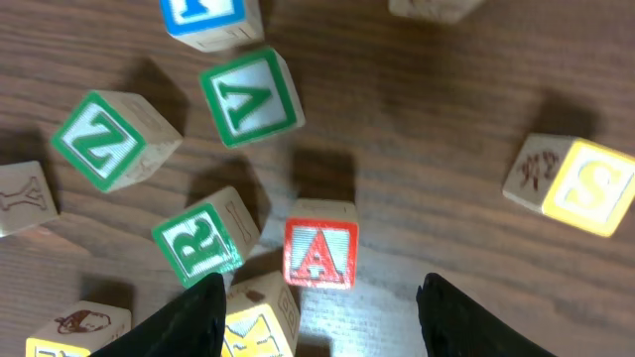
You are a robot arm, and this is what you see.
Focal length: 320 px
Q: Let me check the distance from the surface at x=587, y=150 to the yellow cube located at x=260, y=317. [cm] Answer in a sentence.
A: The direct distance between the surface at x=587, y=150 and the yellow cube located at x=260, y=317 works out to 14.3cm.
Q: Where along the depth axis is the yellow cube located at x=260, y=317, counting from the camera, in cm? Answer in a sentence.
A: In this image, the depth of the yellow cube located at x=260, y=317 is roughly 13.6cm.
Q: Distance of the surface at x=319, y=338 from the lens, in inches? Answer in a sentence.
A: From where the picture was taken, the surface at x=319, y=338 is about 6.7in away.
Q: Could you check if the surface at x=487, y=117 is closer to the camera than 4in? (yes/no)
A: no
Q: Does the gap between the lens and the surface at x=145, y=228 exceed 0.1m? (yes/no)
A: yes
